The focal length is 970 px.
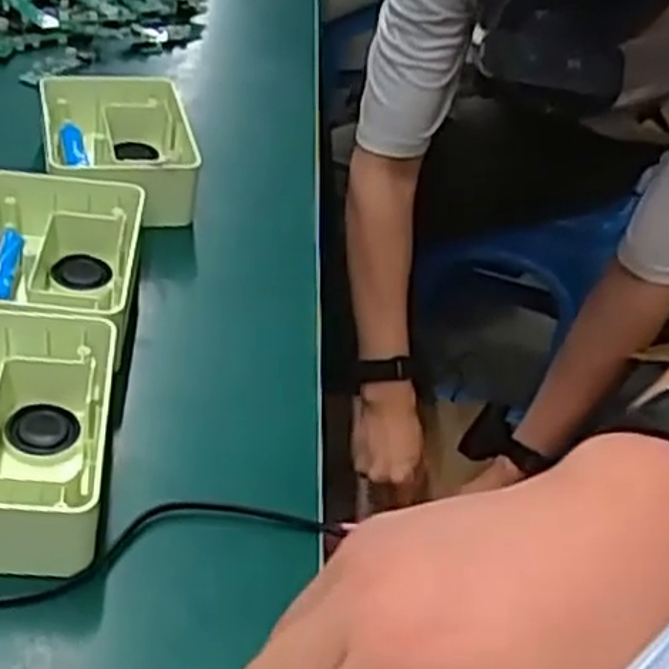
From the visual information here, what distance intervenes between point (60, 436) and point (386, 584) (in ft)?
0.862

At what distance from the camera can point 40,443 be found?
0.490 metres

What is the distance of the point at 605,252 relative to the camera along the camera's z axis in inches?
53.54

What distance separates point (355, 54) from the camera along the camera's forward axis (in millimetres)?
2365

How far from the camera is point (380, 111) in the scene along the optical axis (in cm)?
104.9

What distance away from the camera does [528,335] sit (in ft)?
5.816

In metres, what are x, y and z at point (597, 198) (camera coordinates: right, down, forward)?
(0.353, -0.184, 1.414)

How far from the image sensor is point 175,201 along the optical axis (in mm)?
677

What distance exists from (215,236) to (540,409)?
19.42 inches

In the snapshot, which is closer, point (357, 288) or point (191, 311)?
point (191, 311)

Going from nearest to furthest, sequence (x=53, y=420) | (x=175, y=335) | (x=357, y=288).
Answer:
(x=53, y=420), (x=175, y=335), (x=357, y=288)

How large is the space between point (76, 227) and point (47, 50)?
334 millimetres

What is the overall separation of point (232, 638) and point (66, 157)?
0.420 metres

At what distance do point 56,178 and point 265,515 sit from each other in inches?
10.96

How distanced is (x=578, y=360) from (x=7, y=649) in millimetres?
778

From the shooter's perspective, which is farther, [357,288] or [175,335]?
[357,288]

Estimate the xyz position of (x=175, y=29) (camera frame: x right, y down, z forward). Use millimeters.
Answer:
(-159, -301, 962)

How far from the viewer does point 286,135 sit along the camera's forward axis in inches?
32.75

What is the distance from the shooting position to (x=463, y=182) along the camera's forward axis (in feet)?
4.409

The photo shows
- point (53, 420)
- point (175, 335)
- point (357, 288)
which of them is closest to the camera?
point (53, 420)

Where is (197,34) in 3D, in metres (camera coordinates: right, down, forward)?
(-0.139, -0.297, 0.971)

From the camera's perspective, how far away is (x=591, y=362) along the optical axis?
106.4 centimetres
